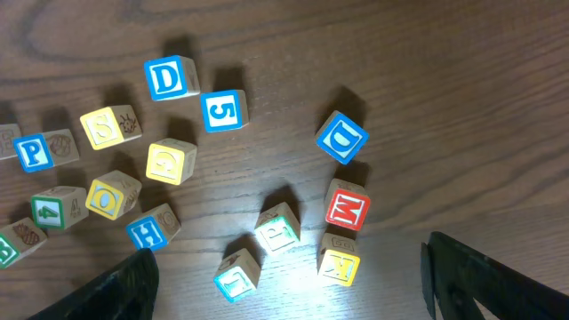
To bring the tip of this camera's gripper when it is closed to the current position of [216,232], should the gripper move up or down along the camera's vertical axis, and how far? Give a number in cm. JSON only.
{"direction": "down", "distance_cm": 3.7}

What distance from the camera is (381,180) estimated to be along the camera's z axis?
25.7 cm

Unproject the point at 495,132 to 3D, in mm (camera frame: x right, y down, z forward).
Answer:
(180, -22, 240)

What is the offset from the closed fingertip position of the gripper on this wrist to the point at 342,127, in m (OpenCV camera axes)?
(0.047, -0.059, 0.125)

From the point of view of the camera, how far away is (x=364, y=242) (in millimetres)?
272

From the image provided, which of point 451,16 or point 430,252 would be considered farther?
point 451,16

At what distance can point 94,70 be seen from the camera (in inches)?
10.11

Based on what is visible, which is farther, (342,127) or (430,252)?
(342,127)

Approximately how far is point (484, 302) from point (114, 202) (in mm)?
268

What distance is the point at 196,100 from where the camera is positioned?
0.837 feet

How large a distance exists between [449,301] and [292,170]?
0.187 meters

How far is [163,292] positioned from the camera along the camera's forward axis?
303 mm

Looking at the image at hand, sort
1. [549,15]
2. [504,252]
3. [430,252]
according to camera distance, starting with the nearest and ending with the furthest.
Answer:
1. [430,252]
2. [549,15]
3. [504,252]

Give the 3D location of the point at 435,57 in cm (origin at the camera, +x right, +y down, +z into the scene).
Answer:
(12.4, -8.2, 23.1)

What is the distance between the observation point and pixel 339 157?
0.738 feet

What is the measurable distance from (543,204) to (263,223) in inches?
9.64

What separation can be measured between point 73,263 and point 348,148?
309mm

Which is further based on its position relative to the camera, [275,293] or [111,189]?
[275,293]

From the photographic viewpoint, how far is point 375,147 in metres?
0.251

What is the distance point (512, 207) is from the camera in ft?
0.828

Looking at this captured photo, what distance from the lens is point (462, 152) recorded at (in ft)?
0.806

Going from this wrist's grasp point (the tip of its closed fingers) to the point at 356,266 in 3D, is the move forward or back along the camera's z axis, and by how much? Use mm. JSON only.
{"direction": "forward", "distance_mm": 150}

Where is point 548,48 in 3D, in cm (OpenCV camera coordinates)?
(20.7, -8.6, 22.3)

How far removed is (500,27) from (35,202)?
1.372 ft

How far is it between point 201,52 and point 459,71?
0.702 ft

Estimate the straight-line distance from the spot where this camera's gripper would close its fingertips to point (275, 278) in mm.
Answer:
212

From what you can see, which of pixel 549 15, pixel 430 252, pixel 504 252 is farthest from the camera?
pixel 504 252
